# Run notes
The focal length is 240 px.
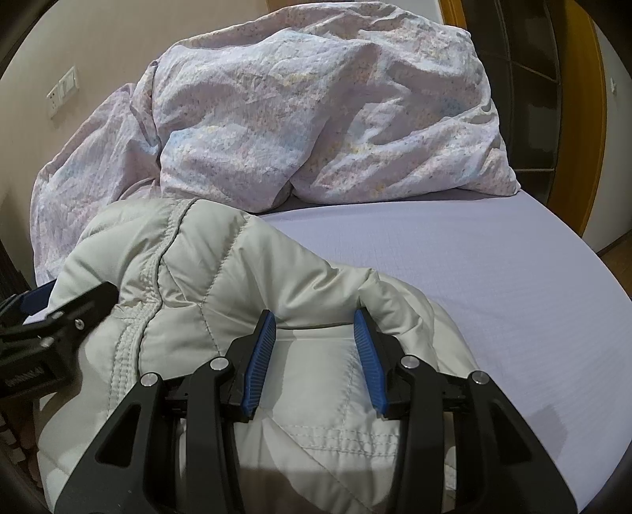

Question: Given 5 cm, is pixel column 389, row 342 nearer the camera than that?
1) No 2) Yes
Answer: 1)

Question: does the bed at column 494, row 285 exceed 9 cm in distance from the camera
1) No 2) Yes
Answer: 2)

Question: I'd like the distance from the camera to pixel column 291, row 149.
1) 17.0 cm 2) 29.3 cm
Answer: 2)

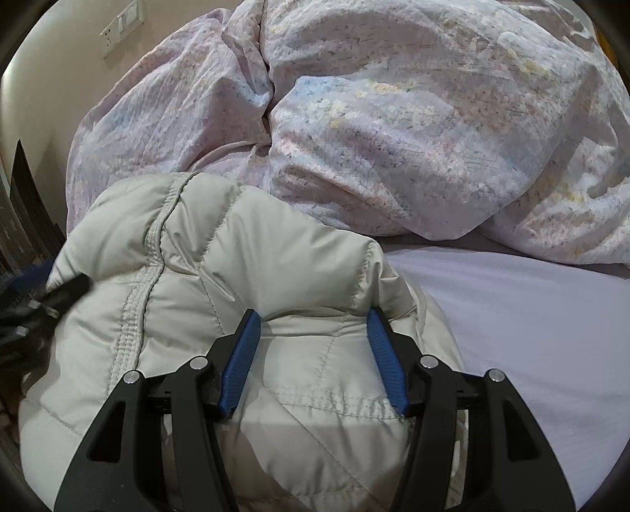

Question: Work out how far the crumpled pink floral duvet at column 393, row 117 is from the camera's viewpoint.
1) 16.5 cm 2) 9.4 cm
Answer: 1)

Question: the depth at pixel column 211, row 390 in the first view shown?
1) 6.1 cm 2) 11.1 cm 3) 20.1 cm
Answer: 1)

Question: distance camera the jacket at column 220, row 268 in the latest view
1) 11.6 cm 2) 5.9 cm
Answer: 1)

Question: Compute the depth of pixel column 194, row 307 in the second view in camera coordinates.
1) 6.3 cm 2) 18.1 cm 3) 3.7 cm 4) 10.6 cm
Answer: 4)

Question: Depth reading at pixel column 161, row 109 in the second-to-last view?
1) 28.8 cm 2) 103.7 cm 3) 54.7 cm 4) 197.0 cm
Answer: 1)

